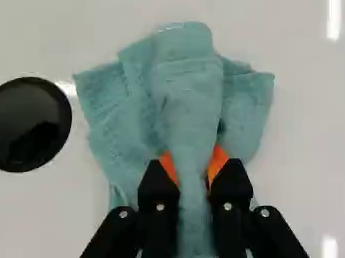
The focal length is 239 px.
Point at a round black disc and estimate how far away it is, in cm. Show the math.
Location: (23, 124)
Opposite edges: (23, 77), (23, 172)
Size in the image = 172 - 77 = 95 px
Real size: about 9.0 cm
Distance from the camera = focal length * real size / size in the image = 239 * 9.0 / 95 = 22.6 cm
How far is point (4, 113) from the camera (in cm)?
22.3
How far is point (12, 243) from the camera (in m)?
0.202
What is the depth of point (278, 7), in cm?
24.7
